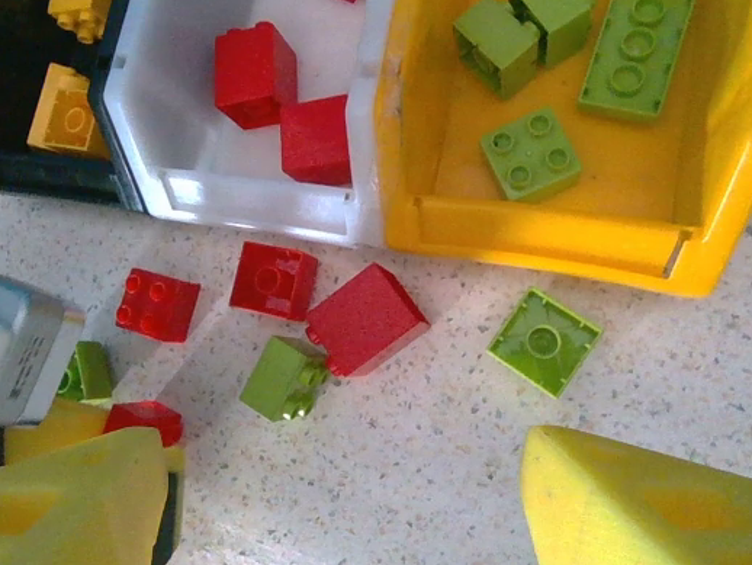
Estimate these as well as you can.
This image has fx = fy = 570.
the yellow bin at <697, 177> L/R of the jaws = Right.
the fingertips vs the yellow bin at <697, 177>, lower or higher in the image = Lower.
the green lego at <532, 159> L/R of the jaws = Right.
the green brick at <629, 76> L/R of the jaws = Right.
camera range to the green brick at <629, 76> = 9 inches.
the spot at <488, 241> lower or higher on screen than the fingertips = Higher.
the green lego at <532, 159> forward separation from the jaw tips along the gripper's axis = 6 inches.
